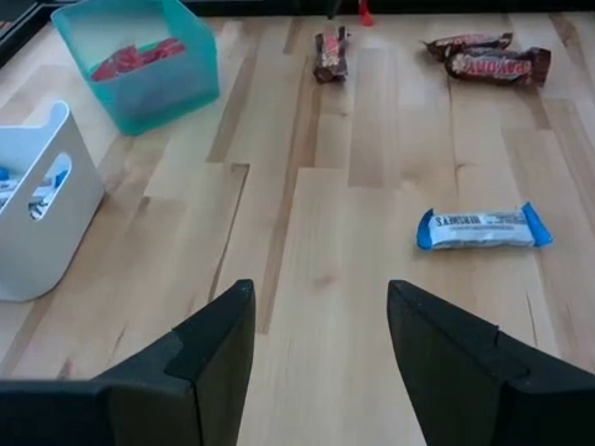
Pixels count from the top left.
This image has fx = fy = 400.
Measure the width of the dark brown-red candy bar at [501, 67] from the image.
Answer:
32 mm
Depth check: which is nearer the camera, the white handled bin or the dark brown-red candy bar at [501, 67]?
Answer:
the white handled bin
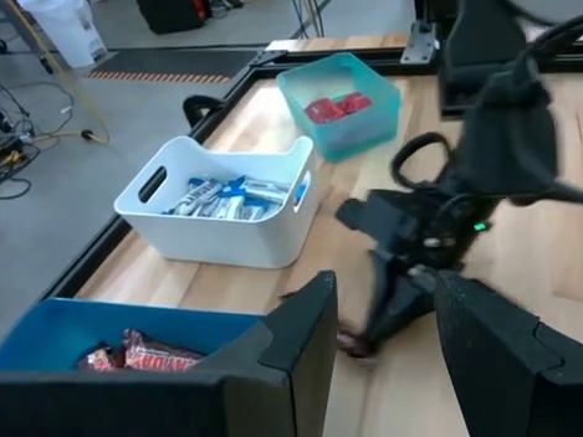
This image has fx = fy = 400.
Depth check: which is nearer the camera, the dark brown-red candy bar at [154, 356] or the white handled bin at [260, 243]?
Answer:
the dark brown-red candy bar
